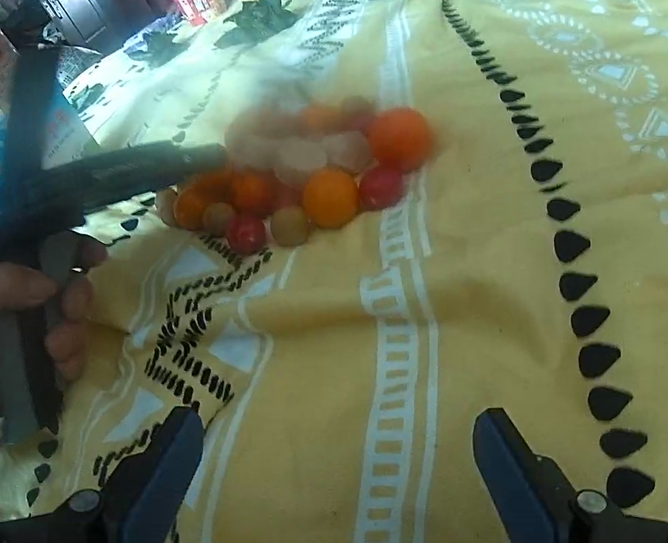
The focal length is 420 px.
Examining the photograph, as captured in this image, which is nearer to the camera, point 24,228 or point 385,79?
point 24,228

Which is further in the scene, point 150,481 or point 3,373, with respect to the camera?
point 3,373

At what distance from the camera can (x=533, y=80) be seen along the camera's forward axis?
0.258 m

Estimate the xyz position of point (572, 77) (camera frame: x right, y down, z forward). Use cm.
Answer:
(17.3, -14.7, 24.9)

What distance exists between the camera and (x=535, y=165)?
0.203 metres

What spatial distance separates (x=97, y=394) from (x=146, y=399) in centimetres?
4.6

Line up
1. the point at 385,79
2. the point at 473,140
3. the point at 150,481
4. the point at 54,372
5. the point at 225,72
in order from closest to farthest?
the point at 150,481 < the point at 54,372 < the point at 473,140 < the point at 385,79 < the point at 225,72

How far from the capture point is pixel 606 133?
19.5 cm

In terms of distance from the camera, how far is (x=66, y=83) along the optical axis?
161.8cm

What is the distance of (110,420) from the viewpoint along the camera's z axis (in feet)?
0.617

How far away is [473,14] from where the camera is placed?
386 millimetres

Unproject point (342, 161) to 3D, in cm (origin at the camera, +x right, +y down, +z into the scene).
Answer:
(0.5, -7.1, 26.5)

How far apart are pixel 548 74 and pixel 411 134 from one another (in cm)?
13.2

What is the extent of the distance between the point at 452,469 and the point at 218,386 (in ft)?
0.386

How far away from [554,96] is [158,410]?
12.14 inches

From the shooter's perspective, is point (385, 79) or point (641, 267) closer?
point (641, 267)

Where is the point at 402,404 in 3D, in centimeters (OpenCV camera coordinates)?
(2.7, 5.1, 15.7)

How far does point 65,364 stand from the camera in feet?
0.645

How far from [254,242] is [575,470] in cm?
21.0

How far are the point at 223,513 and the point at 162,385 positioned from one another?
0.093m

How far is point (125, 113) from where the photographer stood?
555mm

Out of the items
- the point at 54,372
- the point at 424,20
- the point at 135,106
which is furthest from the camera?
the point at 135,106

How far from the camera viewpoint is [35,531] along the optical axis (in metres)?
0.058
